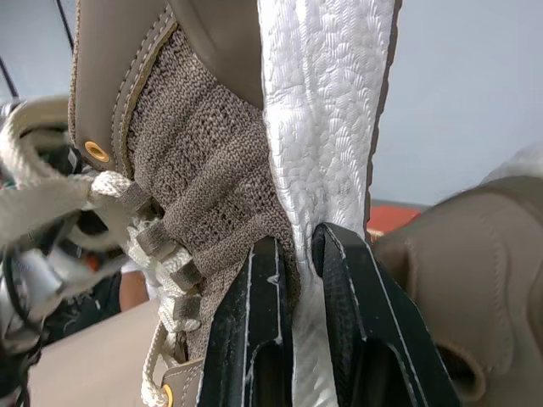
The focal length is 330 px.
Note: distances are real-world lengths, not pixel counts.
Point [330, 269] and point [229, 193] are 3.7 cm apart.
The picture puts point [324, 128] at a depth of 9.2 cm.
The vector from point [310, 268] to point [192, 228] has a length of 4.0 cm.
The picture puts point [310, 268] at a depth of 9.5 cm.
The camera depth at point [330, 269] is 8.1 cm.
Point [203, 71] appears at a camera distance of 8.3 cm.
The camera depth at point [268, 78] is 8.0 cm.
